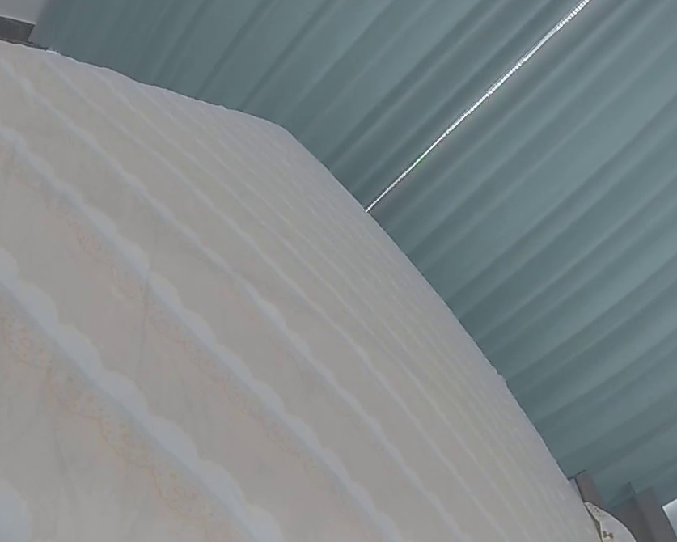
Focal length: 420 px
The camera sees the spot at x=304, y=235 at a depth of 21 inches.
The depth of the spot at x=389, y=133 is 58 inches.
The distance from the camera to the spot at x=244, y=93 is 61 inches.
The image puts the spot at x=189, y=111 at a depth of 23 inches.
Relative to the camera, the spot at x=361, y=246 sits at a depth of 31 inches.
Going straight from the spot at x=389, y=133 to the spot at x=244, y=93 covers 21 inches.
The distance from the camera to the spot at x=246, y=318 comes out to 11 inches.
From the lens, the spot at x=502, y=516 is about 18 inches away.
